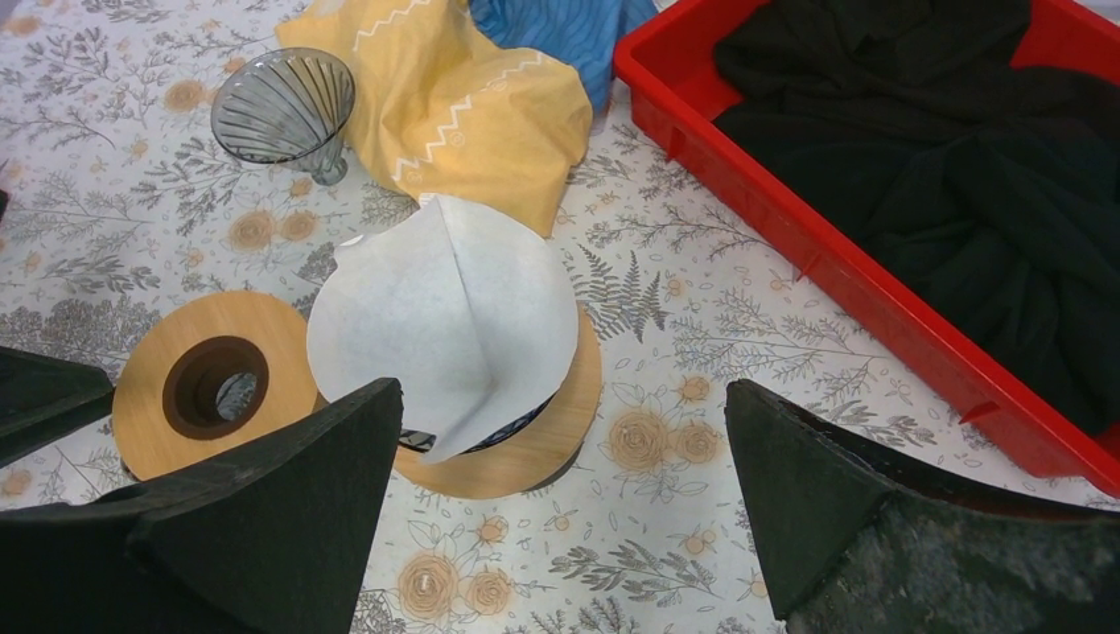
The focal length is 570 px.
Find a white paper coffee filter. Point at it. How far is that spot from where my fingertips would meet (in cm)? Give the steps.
Where the fingertips would meet: pixel (562, 394), depth ≈ 14.9 cm
White paper coffee filter: pixel (445, 313), depth ≈ 26.0 cm
Forward = object depth − fingertip depth = 26.0 − 14.9 = 11.1 cm
Right of the fingertips ≈ -5.4 cm
Down from the fingertips ≈ -2.3 cm
Total distance = √(forward² + right² + down²) = √(11.1² + (-5.4)² + (-2.3)²) = 12.6 cm
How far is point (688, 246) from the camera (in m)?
0.455
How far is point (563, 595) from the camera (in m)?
0.371
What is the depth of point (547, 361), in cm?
20.5
